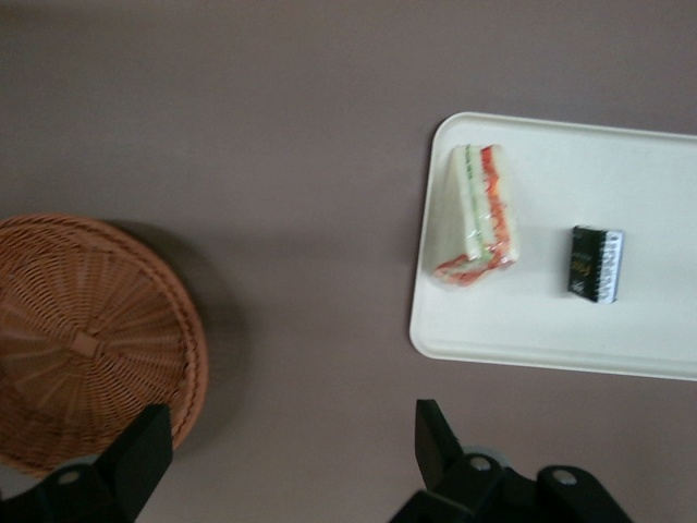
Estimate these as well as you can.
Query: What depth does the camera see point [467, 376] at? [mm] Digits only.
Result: 486
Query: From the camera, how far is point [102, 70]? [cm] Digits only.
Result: 42.9
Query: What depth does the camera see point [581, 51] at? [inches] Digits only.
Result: 16.8
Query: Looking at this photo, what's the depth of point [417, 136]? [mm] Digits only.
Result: 441
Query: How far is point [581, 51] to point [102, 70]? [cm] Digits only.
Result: 48.8
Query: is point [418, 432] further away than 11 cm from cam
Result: Yes
